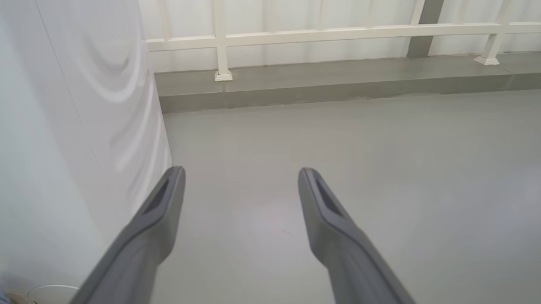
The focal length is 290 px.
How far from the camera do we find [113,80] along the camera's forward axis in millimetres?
397

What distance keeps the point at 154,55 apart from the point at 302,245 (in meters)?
0.974

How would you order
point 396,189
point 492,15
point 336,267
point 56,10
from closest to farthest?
point 336,267 < point 56,10 < point 396,189 < point 492,15

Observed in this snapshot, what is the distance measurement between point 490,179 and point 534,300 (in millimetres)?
344

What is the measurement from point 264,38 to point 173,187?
44.44 inches

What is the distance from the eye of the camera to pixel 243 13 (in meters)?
1.123

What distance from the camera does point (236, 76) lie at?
1.205m

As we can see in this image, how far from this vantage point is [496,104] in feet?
3.794

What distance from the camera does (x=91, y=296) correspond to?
56 millimetres

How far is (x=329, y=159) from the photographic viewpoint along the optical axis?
85.9 cm

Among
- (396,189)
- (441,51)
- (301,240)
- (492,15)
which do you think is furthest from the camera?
(441,51)

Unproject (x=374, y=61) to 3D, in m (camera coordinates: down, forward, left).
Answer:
(-0.412, 1.365, -0.461)

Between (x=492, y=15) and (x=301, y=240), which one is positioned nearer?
(x=301, y=240)

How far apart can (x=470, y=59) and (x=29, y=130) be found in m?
1.620

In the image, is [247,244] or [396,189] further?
[396,189]

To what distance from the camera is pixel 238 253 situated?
592 mm

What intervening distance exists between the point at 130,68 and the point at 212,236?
1.260 feet

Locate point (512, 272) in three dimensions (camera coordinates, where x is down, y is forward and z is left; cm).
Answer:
(22.7, 58.4, -45.3)

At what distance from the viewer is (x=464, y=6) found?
1.185 m

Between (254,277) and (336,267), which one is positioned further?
(254,277)

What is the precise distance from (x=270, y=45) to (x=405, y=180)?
0.800 metres

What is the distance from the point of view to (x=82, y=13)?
31.1 centimetres

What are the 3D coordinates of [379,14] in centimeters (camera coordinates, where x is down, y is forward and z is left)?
(-54.1, 118.2, -42.0)
